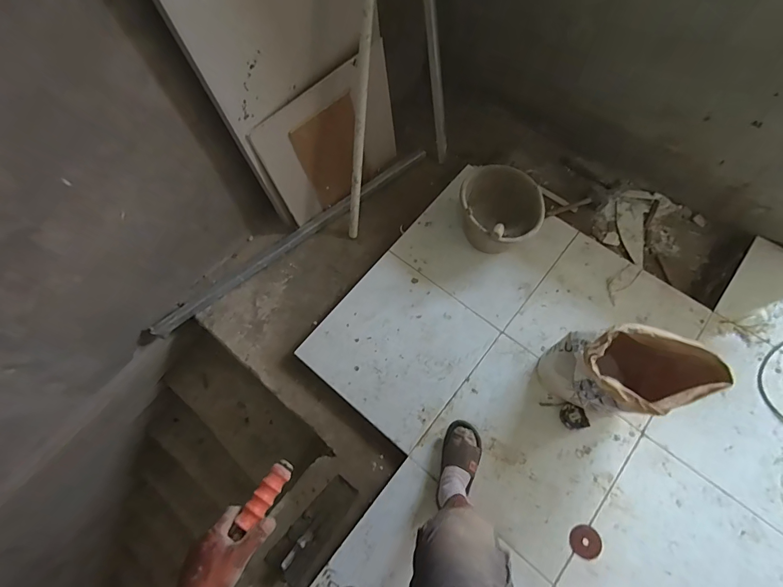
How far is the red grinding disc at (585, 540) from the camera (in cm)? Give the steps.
Edge pixels: (585, 524), (586, 559)
Physical size ≈ 9.7 cm
Apparent size = √((586 − 585)² + (559 − 524)²) = 35 px
Focal length ≈ 390 px
Depth = focal length × physical size / apparent size = 390 × 9.7 / 35 = 108.1 cm
